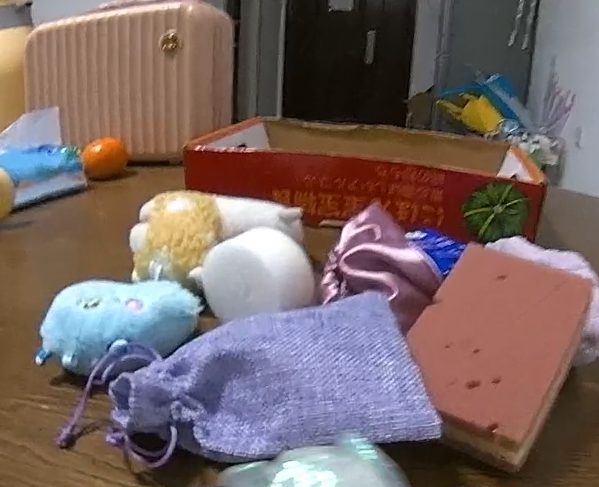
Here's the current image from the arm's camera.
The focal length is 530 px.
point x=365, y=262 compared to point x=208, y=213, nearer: point x=365, y=262
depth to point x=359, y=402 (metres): 0.195
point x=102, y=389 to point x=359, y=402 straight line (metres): 0.142
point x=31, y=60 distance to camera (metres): 0.720
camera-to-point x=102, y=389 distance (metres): 0.259
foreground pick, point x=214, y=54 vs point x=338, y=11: point x=214, y=54
